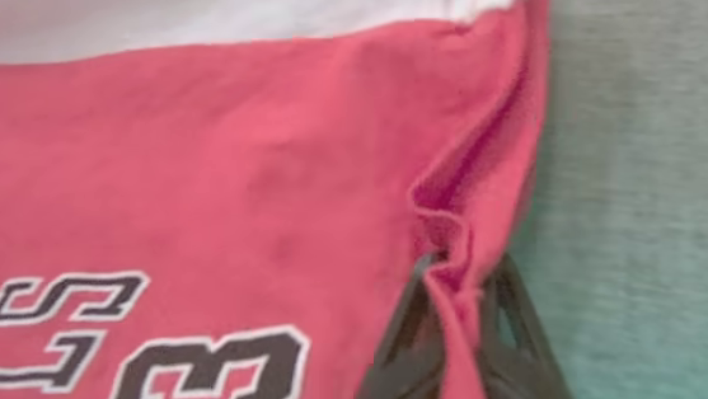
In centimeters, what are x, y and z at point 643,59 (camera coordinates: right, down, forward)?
(6.2, -3.0, 12.8)

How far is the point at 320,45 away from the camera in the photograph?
142 mm

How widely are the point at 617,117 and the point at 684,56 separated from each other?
0.022 metres

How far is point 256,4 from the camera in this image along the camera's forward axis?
0.505 ft

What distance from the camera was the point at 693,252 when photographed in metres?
0.102

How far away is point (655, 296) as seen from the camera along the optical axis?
0.100 metres

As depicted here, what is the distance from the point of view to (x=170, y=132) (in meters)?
0.143

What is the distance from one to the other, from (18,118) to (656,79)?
0.478ft

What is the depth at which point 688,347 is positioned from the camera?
0.308 feet

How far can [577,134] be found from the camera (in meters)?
0.122

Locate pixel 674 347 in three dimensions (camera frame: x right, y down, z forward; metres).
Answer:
(0.052, 0.024, 0.094)

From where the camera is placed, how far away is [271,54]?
0.484 feet

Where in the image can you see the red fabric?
(456, 311)
